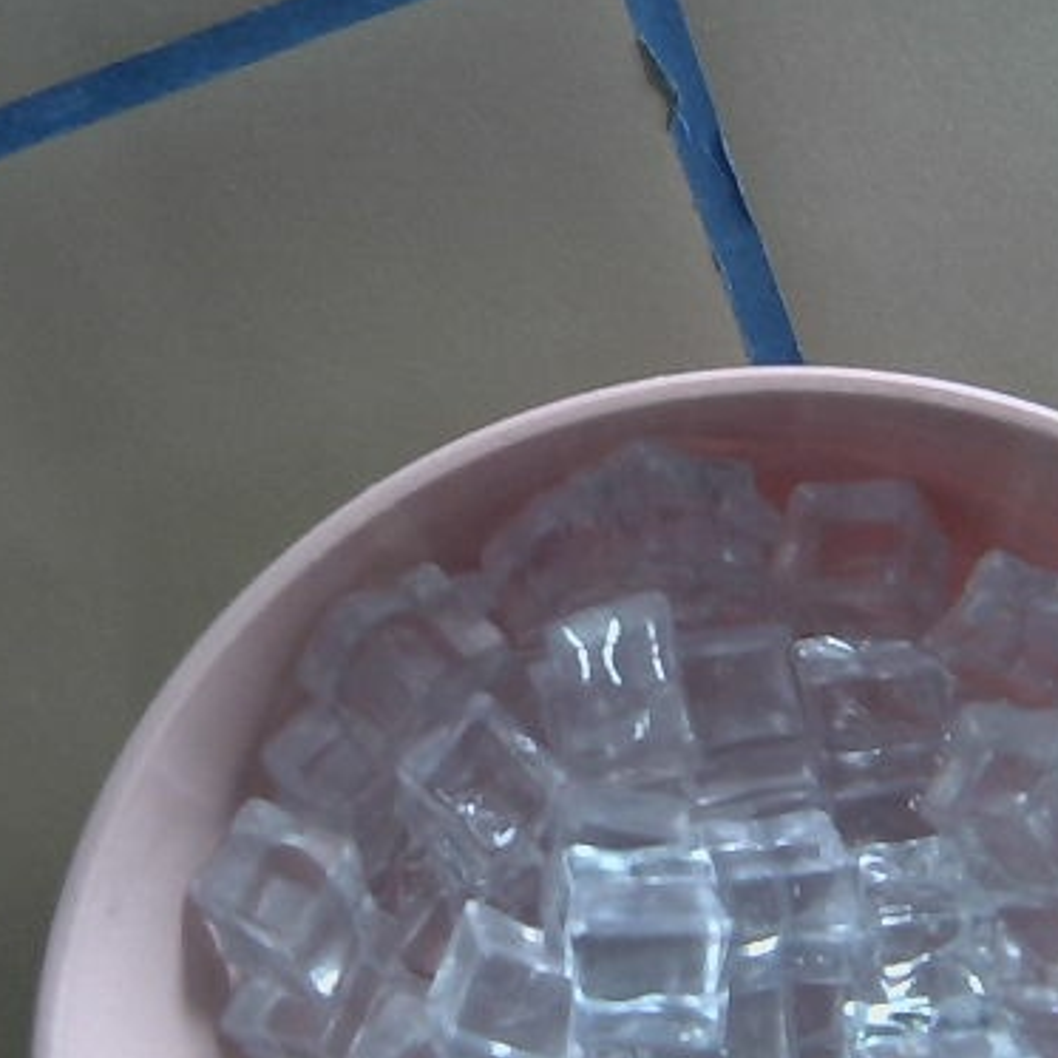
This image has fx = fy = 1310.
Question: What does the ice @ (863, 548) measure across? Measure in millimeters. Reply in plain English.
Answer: For the ice @ (863, 548), the width is 29 millimetres.

